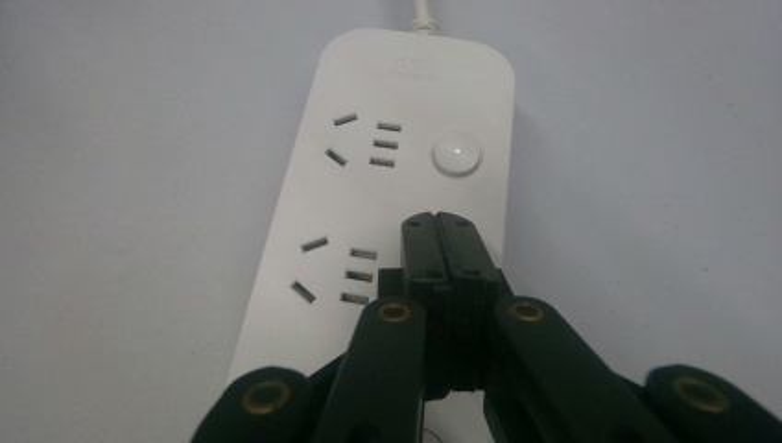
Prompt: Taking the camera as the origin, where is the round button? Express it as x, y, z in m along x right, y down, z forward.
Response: (0.021, -0.021, 0.121)

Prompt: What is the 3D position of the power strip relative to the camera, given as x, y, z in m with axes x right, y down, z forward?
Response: (-0.006, -0.003, 0.116)

